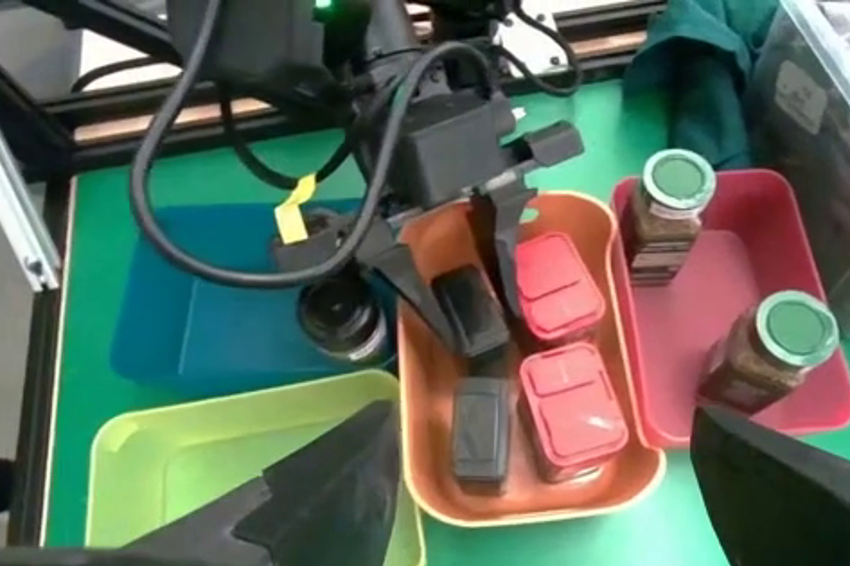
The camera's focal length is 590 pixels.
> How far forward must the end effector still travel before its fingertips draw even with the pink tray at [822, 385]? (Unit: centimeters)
Roughly 23.6cm ahead of the tips.
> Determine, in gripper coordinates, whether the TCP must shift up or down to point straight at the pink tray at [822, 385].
It's down in the gripper's frame.
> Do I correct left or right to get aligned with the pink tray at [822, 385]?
Looks like right.
